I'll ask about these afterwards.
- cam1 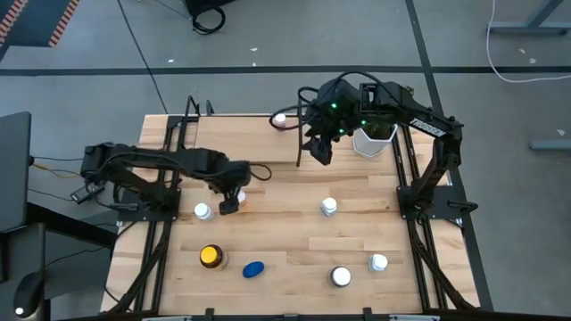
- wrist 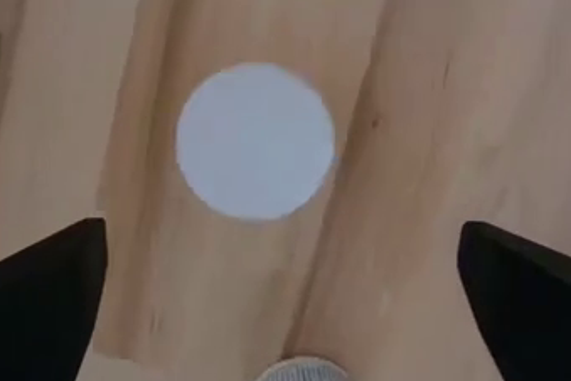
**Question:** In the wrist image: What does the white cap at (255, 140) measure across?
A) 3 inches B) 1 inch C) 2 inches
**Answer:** C)

